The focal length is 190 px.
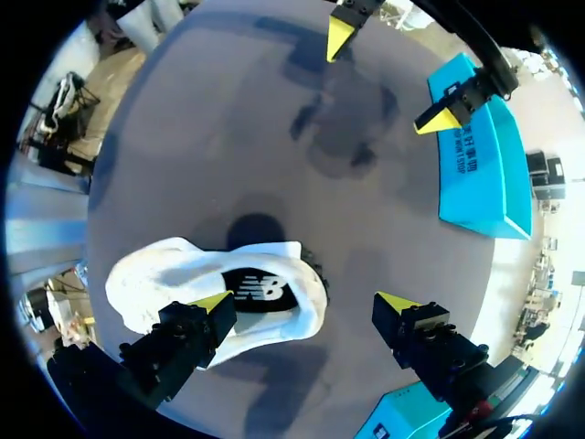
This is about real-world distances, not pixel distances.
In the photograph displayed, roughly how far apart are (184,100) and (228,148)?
129 mm

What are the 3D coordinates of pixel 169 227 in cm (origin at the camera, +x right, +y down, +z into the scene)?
(-18.0, 0.3, 20.9)

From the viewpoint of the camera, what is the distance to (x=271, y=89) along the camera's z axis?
0.235 meters

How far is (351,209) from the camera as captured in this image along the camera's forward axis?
0.851ft

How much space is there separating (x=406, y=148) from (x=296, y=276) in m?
0.281

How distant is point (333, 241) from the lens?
0.254 meters

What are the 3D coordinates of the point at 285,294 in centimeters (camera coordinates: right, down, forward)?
(-2.1, 7.5, 19.5)

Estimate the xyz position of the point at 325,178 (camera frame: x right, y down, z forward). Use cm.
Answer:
(2.7, -6.2, 25.2)

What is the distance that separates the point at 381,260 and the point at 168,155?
0.346 m

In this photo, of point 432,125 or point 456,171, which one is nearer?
point 432,125

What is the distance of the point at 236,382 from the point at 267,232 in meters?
0.263

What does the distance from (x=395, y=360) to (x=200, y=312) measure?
39.1cm

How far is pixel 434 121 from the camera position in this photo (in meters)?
0.107

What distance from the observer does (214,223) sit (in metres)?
0.223

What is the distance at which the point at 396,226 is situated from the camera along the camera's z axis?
0.275m

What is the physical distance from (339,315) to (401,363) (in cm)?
20.9

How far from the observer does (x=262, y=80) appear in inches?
9.13

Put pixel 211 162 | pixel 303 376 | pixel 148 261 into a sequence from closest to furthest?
pixel 148 261 → pixel 211 162 → pixel 303 376

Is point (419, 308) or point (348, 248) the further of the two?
point (348, 248)

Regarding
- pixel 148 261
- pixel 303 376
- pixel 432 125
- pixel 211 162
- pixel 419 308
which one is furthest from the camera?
pixel 303 376

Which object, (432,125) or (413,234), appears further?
(413,234)

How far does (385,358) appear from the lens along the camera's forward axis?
27.9cm

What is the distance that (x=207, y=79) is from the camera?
21.3cm
